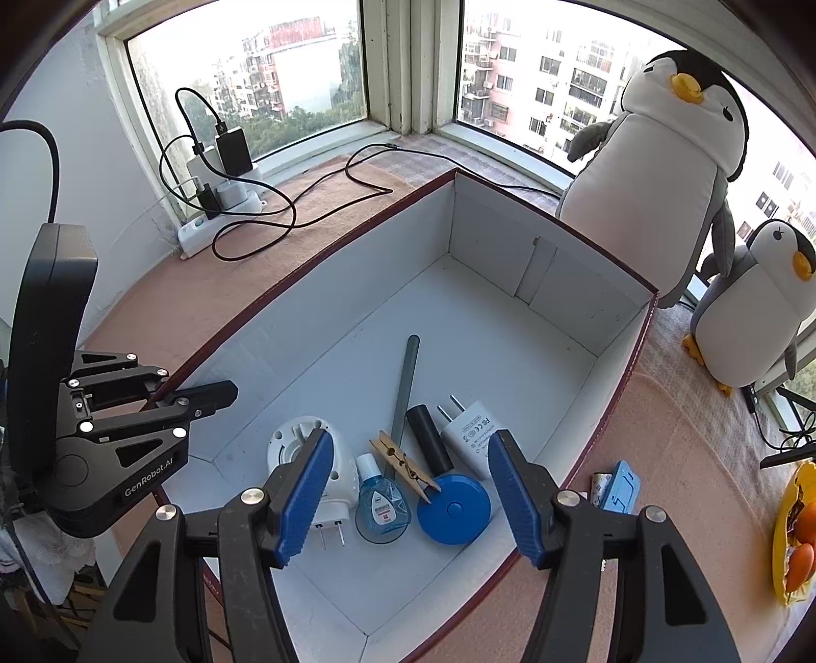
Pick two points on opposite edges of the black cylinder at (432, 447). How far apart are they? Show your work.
Physical size ≈ 5.2 cm
Endpoints: (414, 406), (444, 473)
Apparent size = √((444 - 414)² + (473 - 406)²) = 73 px
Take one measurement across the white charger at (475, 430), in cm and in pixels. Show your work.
Physical size ≈ 3.6 cm
Endpoints: (454, 450), (493, 415)
Apparent size = √((493 - 454)² + (450 - 415)²) = 52 px
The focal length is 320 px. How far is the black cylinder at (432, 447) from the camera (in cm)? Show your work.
Distance from the camera = focal length · physical size / apparent size = 320 · 5.2 / 73 = 22.8 cm
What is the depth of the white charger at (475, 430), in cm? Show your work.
Distance from the camera = focal length · physical size / apparent size = 320 · 3.6 / 52 = 22.2 cm
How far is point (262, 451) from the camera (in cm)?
22.0
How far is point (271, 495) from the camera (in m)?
0.07
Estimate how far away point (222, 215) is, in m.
0.33
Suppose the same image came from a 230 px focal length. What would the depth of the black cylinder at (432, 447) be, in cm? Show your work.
Distance from the camera = focal length · physical size / apparent size = 230 · 5.2 / 73 = 16.4 cm
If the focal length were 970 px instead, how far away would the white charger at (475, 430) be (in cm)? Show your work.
Distance from the camera = focal length · physical size / apparent size = 970 · 3.6 / 52 = 67.2 cm
